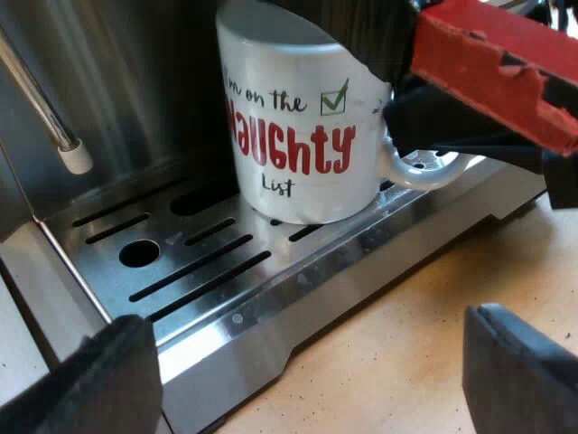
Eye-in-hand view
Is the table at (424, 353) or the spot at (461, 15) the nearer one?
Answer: It's the spot at (461, 15).
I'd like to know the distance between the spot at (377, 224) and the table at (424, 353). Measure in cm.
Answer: Close to 7.3 centimeters.
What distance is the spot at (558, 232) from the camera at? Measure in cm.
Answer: I'd estimate 35.5 centimeters.
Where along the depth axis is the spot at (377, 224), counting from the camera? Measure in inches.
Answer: It's 11.3 inches away.
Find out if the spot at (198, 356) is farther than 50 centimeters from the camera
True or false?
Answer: False
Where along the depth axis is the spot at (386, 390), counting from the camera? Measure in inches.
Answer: Maybe 10.8 inches.
